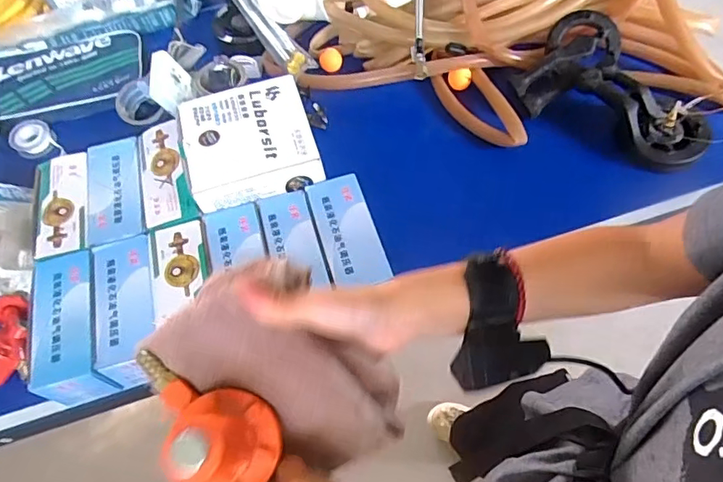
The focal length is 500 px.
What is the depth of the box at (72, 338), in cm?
65.9
